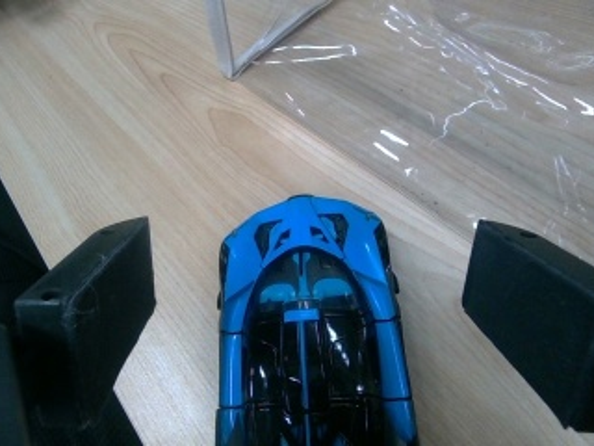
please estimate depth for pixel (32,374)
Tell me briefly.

6.3 centimeters from the camera.

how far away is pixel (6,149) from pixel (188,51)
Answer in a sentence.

They're about 14.3 centimeters apart.

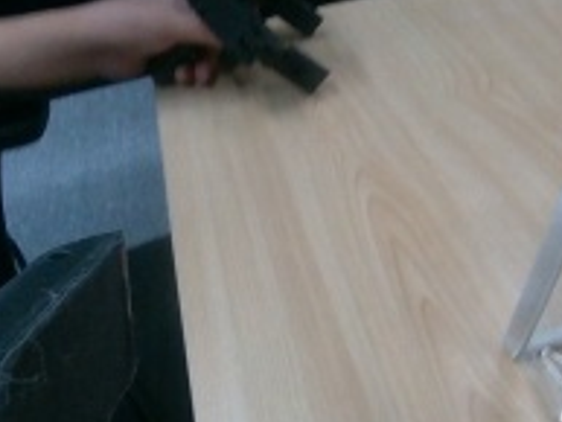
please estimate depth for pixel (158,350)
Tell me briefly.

38.8 centimeters from the camera.

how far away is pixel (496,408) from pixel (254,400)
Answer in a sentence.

They're about 11.1 centimeters apart.

